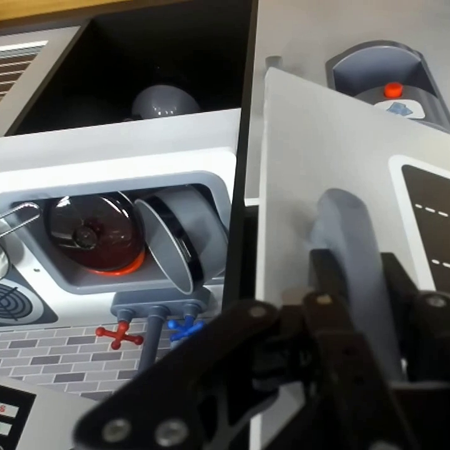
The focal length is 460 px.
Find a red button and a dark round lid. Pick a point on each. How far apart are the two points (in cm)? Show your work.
Red button: at (394, 89), depth: about 42.5 cm
Dark round lid: at (94, 227), depth: about 54.0 cm
Gap in the image plane: about 34.7 cm
Depth gap = 54.0 - 42.5 = 11.5 cm
Distance = sqrt(gap in the image plane^2 + depth gap^2) = sqrt(34.7^2 + 11.5^2) = 36.6 cm
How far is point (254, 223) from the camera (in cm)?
38.0
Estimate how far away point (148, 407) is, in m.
0.09
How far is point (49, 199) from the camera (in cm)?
50.6
